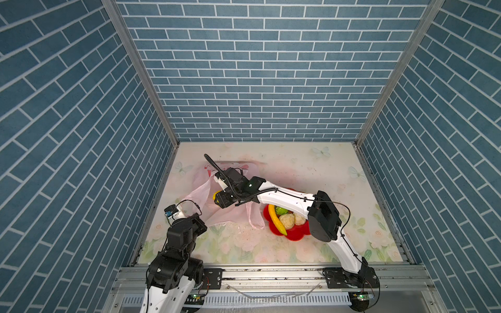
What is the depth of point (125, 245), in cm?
80.2
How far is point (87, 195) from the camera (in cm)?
62.1
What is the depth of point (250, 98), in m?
1.028
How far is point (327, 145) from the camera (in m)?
1.227
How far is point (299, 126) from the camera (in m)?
1.180
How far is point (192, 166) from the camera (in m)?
1.111
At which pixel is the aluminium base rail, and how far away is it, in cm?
(389, 278), 77.1 cm
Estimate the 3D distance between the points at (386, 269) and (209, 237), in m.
0.758
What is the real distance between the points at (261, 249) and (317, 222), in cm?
41.6
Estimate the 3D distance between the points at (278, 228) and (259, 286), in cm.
22.6
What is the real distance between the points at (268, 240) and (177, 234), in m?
0.447
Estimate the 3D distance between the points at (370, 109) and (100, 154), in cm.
128.2
